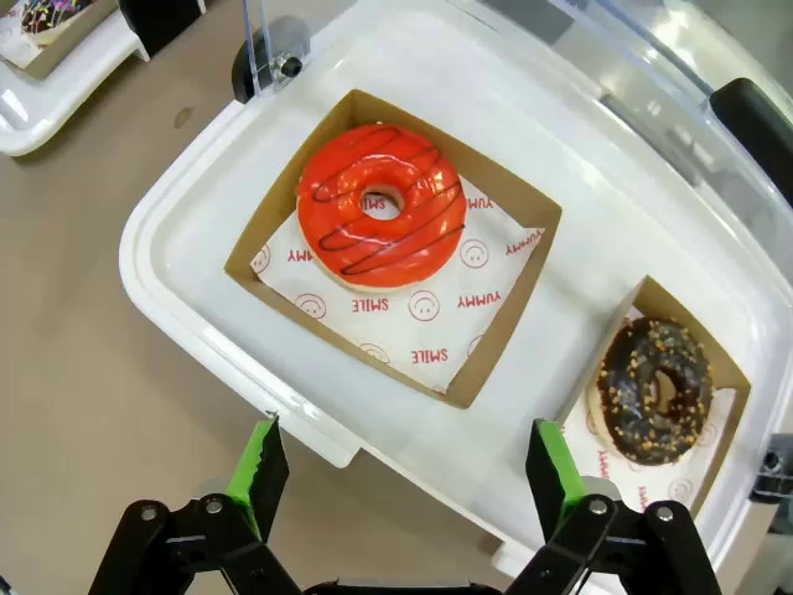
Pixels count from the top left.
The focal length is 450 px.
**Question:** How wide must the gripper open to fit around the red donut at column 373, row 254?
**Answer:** About 8.7 cm, judging by the image.

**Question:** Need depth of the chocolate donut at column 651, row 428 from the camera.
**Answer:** About 22.3 cm from the camera.

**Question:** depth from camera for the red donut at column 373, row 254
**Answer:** Maybe 22.2 cm.

